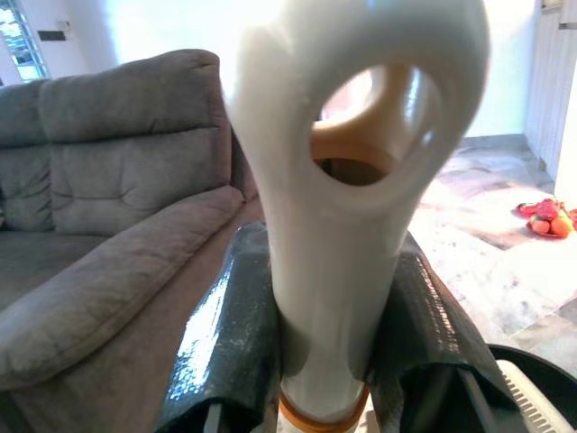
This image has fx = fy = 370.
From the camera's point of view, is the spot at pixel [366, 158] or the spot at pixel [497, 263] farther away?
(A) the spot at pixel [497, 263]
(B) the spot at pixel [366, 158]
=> A
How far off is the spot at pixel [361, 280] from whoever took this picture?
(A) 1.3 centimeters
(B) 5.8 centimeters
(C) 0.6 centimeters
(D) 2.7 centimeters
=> B
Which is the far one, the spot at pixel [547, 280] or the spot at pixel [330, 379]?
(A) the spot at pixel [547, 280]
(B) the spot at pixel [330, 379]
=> A
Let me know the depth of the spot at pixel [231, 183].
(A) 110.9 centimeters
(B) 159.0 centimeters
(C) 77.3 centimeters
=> A
